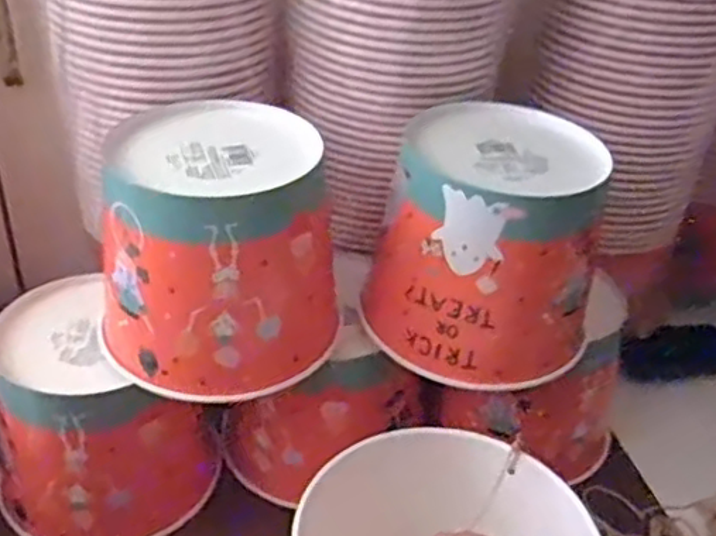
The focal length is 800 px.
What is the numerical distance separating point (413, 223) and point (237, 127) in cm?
13.1

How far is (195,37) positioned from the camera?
54.2cm

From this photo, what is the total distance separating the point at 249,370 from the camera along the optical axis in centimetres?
50.2

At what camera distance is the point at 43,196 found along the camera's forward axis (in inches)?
30.59

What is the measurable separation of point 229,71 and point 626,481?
1.481 feet

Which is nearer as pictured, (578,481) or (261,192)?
(261,192)

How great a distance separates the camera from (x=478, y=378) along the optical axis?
20.76 inches

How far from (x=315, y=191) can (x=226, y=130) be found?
0.085m

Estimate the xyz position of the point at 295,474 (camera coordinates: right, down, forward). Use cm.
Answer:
(-4.6, 15.4, 59.7)

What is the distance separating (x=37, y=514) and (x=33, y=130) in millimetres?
359

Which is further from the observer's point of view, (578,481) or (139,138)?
(578,481)

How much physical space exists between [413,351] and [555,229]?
0.127 m

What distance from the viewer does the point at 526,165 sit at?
515mm

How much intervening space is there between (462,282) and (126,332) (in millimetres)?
212

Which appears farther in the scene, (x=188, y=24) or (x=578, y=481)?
(x=578, y=481)

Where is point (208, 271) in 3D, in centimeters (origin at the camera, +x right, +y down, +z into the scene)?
(-8.5, 0.2, 45.7)

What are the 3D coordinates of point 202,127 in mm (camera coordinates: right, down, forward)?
(-101, -91, 523)

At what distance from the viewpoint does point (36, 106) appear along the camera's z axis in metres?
0.724

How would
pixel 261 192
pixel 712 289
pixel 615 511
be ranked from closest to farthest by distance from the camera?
pixel 261 192 < pixel 615 511 < pixel 712 289

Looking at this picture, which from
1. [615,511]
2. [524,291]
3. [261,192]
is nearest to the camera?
[261,192]

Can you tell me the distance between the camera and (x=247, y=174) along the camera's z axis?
1.559 ft

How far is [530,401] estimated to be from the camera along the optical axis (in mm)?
605

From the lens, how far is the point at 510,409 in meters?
0.609
